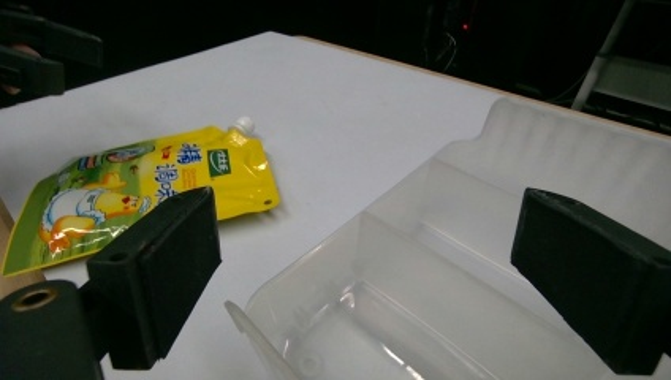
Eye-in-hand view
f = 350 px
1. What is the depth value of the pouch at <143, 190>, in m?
about 0.291m
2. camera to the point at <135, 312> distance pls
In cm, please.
about 6.1cm
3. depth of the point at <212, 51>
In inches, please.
about 24.3in
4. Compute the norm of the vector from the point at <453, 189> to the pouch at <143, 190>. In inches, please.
about 9.8in
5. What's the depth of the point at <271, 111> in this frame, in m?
about 0.430m
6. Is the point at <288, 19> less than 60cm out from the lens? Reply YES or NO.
NO
